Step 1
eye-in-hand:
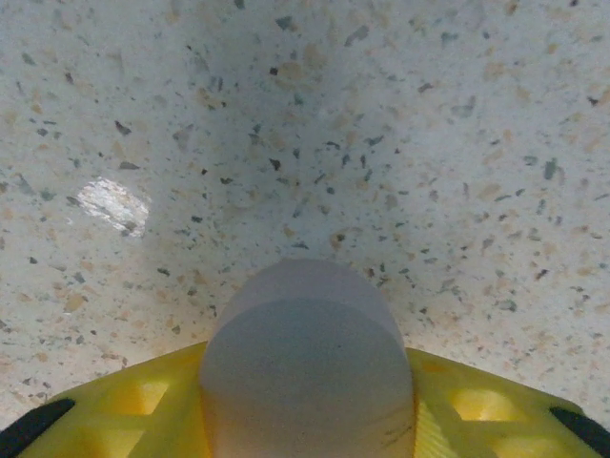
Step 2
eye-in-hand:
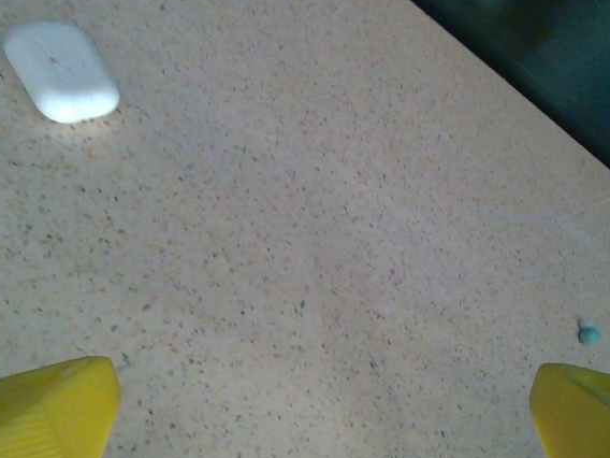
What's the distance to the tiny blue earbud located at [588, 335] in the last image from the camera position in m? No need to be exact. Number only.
0.40
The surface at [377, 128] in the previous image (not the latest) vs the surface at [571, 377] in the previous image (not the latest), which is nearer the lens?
surface at [377, 128] in the previous image (not the latest)
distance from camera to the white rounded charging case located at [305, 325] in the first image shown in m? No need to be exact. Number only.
0.07
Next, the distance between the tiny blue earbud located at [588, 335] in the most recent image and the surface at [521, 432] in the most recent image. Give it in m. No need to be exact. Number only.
0.14
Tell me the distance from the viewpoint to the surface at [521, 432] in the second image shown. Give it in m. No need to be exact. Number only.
0.32
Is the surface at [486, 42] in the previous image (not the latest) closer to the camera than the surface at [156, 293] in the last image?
yes
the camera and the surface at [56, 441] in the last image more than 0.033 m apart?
yes
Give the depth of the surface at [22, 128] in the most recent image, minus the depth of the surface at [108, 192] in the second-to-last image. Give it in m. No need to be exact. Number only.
0.15
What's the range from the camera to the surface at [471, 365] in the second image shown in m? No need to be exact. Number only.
0.32
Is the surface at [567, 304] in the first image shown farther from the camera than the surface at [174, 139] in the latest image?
no
